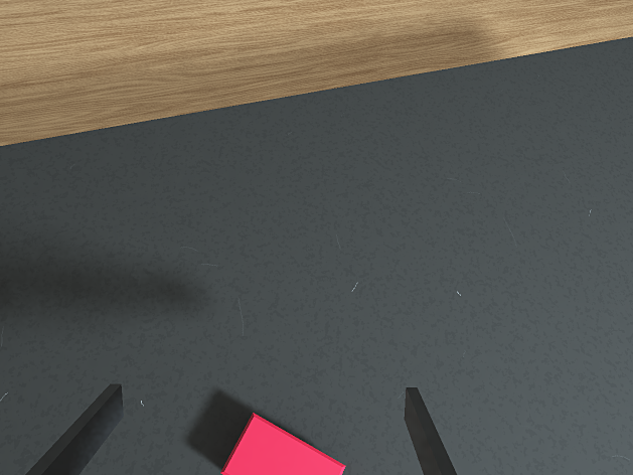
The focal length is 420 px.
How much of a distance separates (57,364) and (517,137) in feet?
1.227

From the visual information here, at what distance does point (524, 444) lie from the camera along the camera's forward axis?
24.1cm

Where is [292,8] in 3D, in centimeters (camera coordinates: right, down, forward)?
(-8.3, -78.3, 142.1)

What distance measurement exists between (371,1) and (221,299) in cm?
154.7

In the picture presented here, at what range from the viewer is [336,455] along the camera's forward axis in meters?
0.225

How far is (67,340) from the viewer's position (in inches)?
9.25

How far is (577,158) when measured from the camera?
0.354m

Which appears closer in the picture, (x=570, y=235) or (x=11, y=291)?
(x=11, y=291)

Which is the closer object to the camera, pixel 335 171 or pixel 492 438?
pixel 492 438

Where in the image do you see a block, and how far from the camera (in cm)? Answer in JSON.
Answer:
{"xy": [277, 456], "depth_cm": 20.3}

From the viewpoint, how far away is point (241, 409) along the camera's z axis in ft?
0.755

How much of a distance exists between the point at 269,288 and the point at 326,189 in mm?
88

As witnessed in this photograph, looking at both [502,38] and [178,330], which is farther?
[502,38]

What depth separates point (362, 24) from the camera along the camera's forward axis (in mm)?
1430

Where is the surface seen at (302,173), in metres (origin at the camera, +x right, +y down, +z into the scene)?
(-0.011, -0.048, 0.310)

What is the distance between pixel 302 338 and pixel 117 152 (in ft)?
0.614

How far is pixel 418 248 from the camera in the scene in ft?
0.960

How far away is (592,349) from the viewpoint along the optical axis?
0.274 metres
